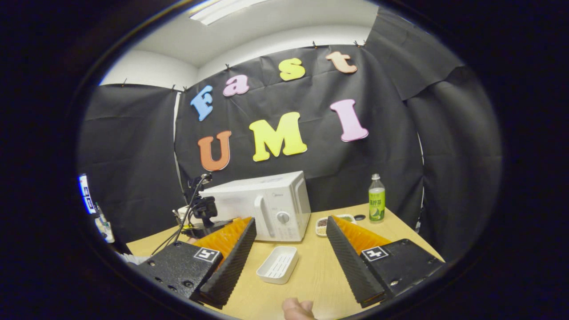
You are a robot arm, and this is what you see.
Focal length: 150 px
Distance of pixel <164, 161> from the lens?
[a] 653 cm [b] 89 cm [c] 336 cm [d] 173 cm
Answer: b
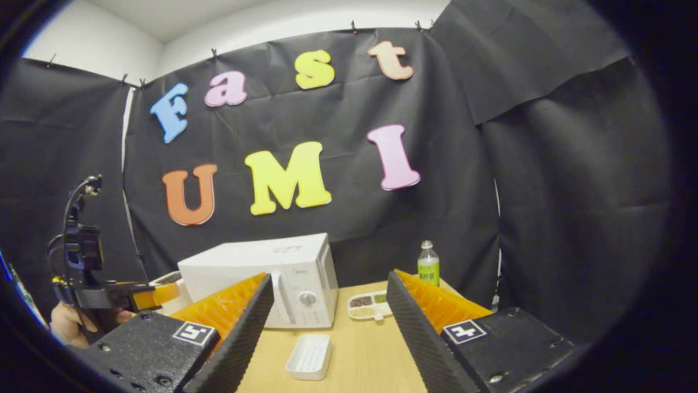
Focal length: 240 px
Distance of pixel <331, 289> from the lens?
[a] 33 cm [b] 114 cm [c] 213 cm [d] 61 cm
Answer: d
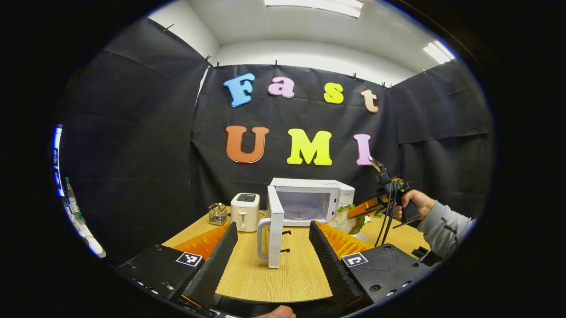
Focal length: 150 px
Distance of pixel <200, 145> from the lens?
[a] 90 cm [b] 46 cm
Answer: a
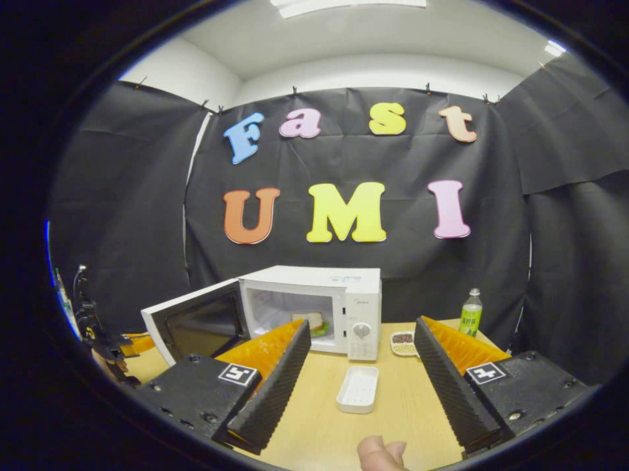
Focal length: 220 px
Distance of pixel <301, 341> from the lens?
[a] 26 cm [b] 6 cm [c] 12 cm
Answer: c
